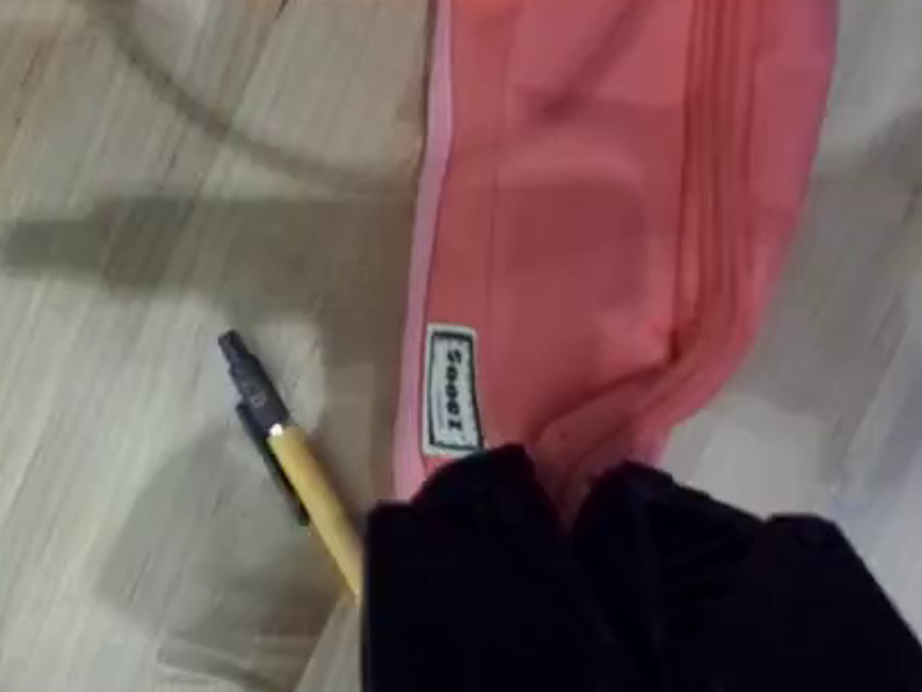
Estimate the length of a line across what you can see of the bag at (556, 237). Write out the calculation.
Actual span ≈ 8.9 cm
Edge pixels: (417, 224), (779, 260)
Span in the image = √((779 - 417)² + (260 - 224)²) = 364 px
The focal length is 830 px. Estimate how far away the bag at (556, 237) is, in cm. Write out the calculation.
Distance from the camera = focal length · actual span / span in the image = 830 · 8.9 / 364 = 20.3 cm
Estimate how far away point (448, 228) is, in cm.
21.8
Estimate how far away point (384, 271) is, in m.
0.260
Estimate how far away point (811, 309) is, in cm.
27.1
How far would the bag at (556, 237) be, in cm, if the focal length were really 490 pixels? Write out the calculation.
Distance from the camera = focal length · actual span / span in the image = 490 · 8.9 / 364 = 12.0 cm
